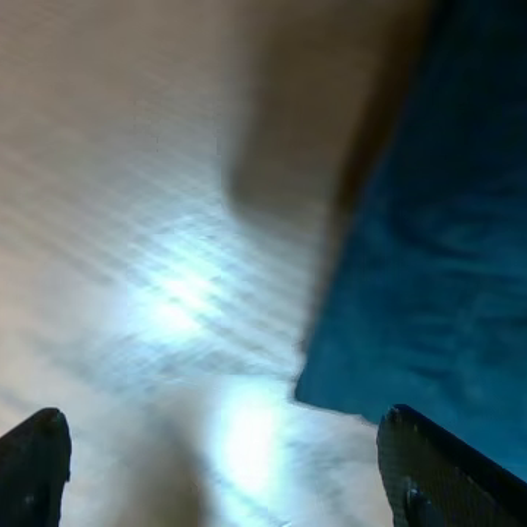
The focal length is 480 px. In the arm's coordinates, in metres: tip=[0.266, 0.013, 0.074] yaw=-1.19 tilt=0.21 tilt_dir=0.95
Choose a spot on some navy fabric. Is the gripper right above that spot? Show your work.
Navy fabric: pixel (505, 319)
Spot straight below the gripper: (249, 291)
Error right in the picture ≈ 0.091 m
Error up in the picture ≈ -0.005 m
Picture right, in the arm's axes = (cos(yaw), sin(yaw)) = (cos(-1.19), sin(-1.19)) = (0.372, -0.928)
Picture up, in the arm's axes = (-sin(yaw), cos(yaw)) = (0.928, 0.372)
Move = error right × picture right + error up × picture up = 0.091 × (0.372, -0.928) + (-0.005) × (0.928, 0.372) = (0.029, -0.086) m
Target = tip + move = (0.266, 0.013) + (0.029, -0.086) = (0.295, -0.073) m
Distance to move = √(0.029² + (-0.086)²) = 0.091 m
Lined up (within 0.02 m)? 0.091 ≥ 0.02, so no
